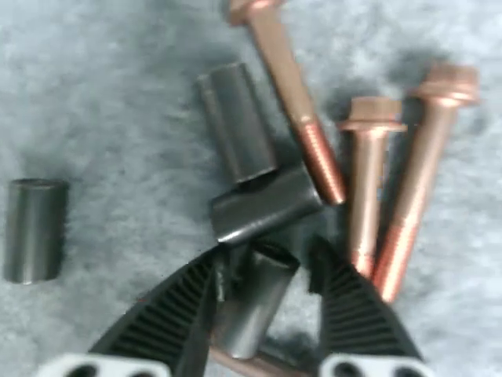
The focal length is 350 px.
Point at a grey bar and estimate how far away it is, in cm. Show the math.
Position in the image: (37, 200)
Edge pixels: (32, 282), (39, 179)
Size in the image = √((39 − 32)² + (282 − 179)²) = 103 px
Physical size ≈ 3.5 cm
Depth = focal length × physical size / size in the image = 350 × 3.5 / 103 = 11.9 cm
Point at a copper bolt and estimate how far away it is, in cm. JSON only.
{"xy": [449, 88], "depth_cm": 9.4}
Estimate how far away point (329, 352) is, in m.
0.080
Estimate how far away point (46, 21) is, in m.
0.118
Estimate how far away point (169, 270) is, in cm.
12.6
